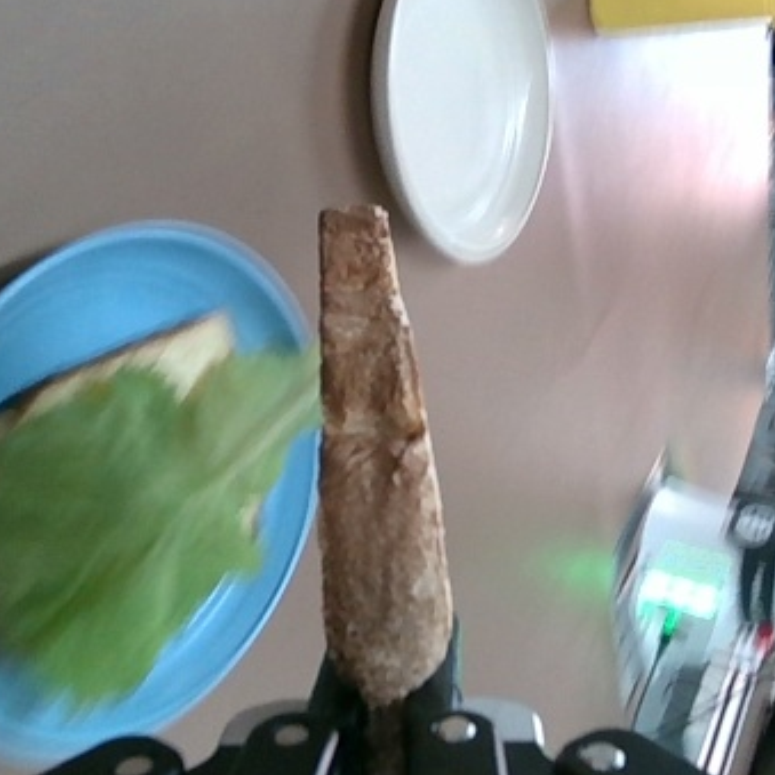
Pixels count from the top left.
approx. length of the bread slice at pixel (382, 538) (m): 0.08
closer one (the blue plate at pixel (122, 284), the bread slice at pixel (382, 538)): bread slice
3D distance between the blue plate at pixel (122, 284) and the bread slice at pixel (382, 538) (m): 0.25
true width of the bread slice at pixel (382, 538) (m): 0.02
